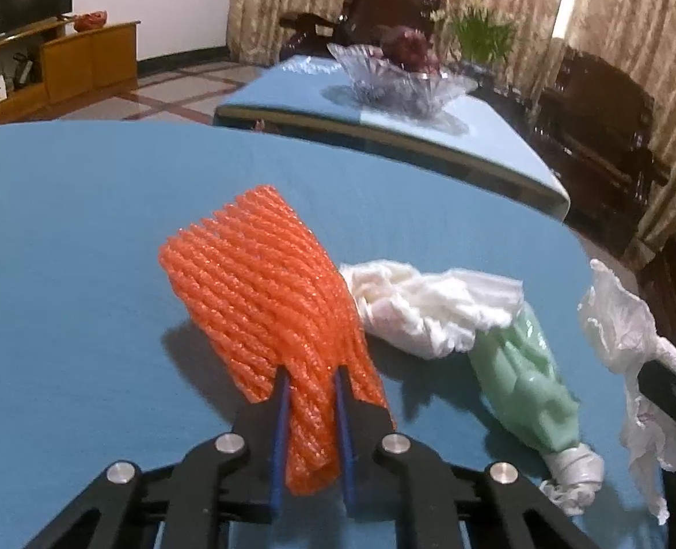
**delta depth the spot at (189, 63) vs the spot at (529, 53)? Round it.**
102 cm

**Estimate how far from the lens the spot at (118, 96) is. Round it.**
203 cm

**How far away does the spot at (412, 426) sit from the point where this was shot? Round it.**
16 cm

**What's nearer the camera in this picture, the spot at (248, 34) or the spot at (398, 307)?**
The spot at (398, 307)

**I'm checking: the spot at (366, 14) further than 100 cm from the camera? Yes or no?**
Yes

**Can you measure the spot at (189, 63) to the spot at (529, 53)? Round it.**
303 cm

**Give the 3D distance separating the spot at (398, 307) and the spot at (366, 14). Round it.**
278 cm

